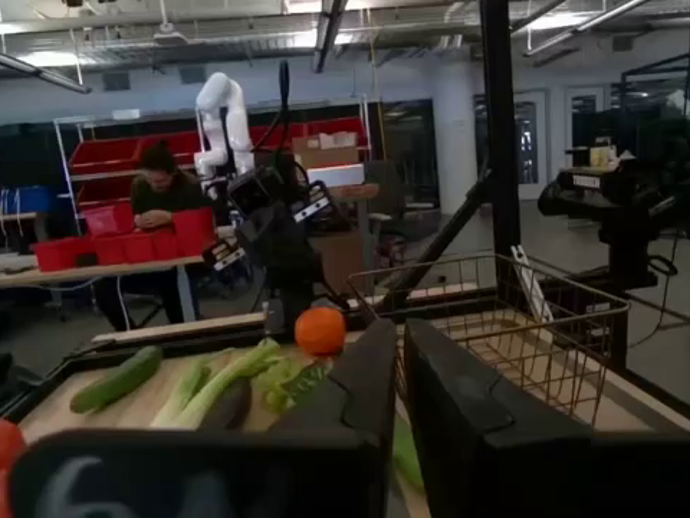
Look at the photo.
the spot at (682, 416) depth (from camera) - 0.4m.
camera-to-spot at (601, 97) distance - 5.3m.
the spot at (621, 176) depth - 0.9m.
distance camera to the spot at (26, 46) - 4.7m.
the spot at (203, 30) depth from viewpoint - 4.9m.
